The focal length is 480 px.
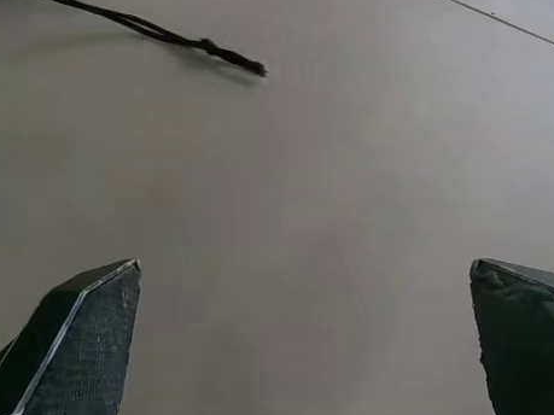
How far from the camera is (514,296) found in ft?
0.272

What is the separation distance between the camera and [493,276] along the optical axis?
0.092m

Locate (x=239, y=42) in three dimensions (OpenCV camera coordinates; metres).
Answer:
(-0.019, -0.083, 0.240)

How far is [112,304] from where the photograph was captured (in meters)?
0.084

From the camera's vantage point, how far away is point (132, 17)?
23.4cm

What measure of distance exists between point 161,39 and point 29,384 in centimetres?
20.5

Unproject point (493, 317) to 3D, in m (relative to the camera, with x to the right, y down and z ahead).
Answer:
(0.041, 0.021, 0.090)

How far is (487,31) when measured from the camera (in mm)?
286

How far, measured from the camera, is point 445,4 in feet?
0.967

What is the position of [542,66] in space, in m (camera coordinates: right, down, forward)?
(0.151, -0.080, 0.275)

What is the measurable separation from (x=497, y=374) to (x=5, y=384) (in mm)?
81

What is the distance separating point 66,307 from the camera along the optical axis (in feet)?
0.228

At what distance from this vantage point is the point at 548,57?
28.1cm

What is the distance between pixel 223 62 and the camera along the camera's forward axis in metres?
0.231

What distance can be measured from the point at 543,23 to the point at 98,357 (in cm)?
32.6
